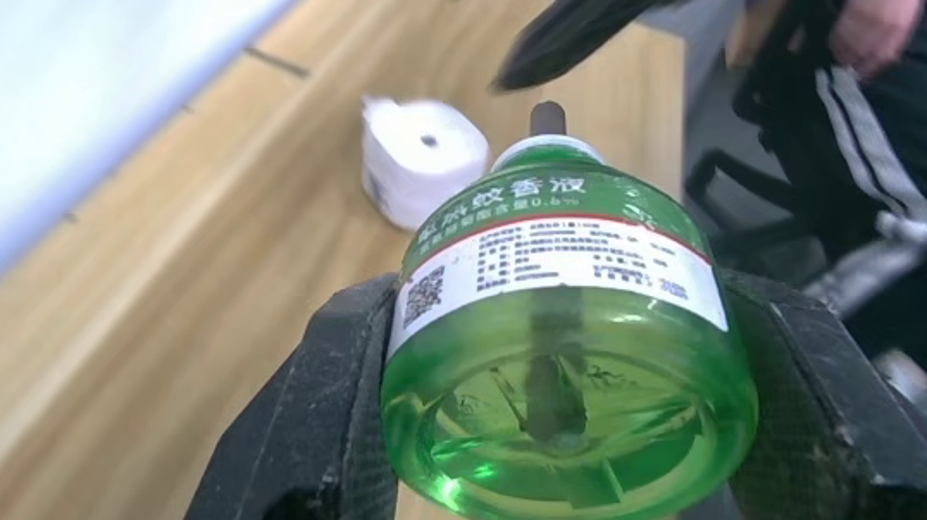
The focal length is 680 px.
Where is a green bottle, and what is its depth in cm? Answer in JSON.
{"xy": [569, 388], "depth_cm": 7.2}
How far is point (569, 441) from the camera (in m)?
0.079
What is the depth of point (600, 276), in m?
0.069
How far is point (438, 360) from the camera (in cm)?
7.1
